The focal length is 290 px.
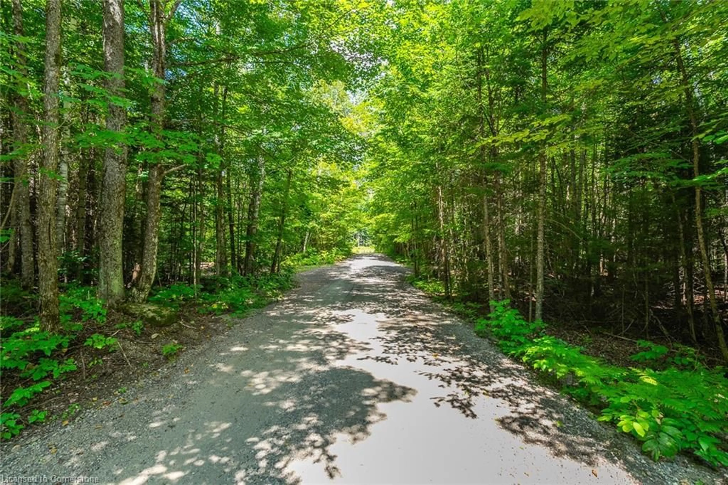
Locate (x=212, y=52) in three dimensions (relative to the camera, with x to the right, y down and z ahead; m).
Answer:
(-3.84, -4.83, 7.46)

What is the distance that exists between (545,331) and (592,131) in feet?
17.0

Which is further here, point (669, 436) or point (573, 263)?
point (573, 263)

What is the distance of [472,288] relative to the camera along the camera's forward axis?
10312mm

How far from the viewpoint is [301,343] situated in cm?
583

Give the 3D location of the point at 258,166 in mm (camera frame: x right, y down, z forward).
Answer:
(-4007, -2882, 11156)

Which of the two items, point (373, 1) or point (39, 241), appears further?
point (373, 1)

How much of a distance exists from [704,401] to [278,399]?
4.86 m

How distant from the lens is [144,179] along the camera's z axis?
8.41 meters

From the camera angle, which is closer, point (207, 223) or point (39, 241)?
point (39, 241)

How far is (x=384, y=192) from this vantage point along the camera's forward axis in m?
15.5

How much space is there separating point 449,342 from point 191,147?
610cm

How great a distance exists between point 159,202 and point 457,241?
34.1ft

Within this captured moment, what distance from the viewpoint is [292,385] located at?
13.7 ft

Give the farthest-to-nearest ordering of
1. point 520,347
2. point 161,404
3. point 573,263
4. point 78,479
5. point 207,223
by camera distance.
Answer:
point 207,223 > point 573,263 > point 520,347 > point 161,404 > point 78,479

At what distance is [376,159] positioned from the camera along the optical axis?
1145 cm

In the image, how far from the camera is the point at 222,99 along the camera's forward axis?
986 centimetres

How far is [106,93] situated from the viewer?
12.4 feet

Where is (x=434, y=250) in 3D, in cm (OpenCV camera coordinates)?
(374, 43, 1554)

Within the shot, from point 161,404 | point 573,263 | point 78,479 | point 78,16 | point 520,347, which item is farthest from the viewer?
point 573,263

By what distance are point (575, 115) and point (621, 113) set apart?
3233 millimetres

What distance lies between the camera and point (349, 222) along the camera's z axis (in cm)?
3194

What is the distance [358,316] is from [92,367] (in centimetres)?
541
